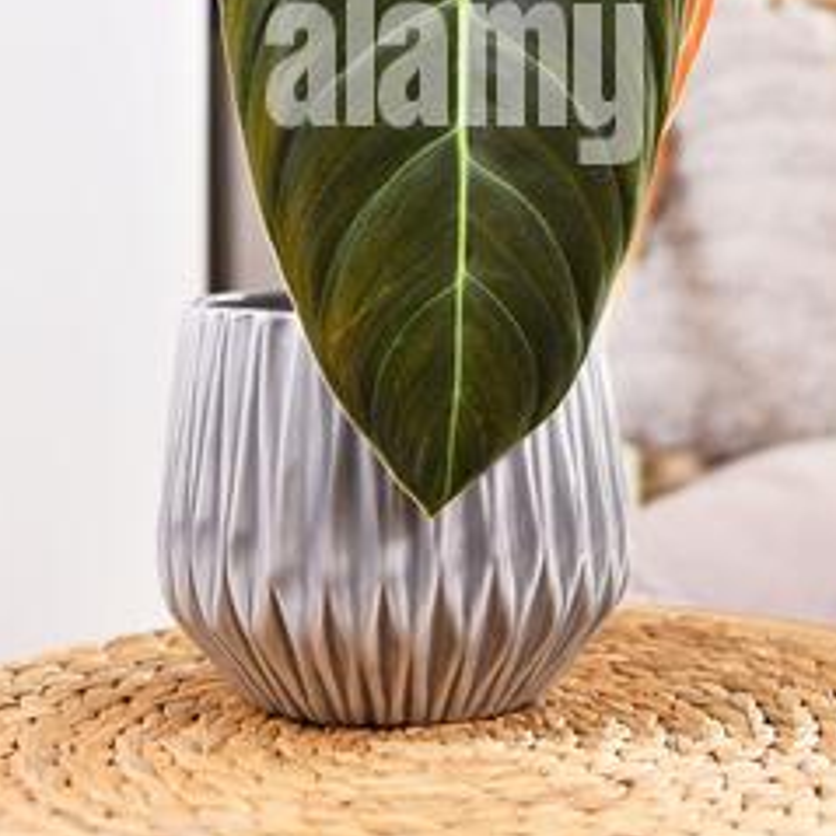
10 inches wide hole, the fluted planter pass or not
Yes.
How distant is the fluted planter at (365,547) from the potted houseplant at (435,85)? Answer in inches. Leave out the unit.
6.8
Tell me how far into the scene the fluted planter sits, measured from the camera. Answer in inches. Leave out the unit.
43.5
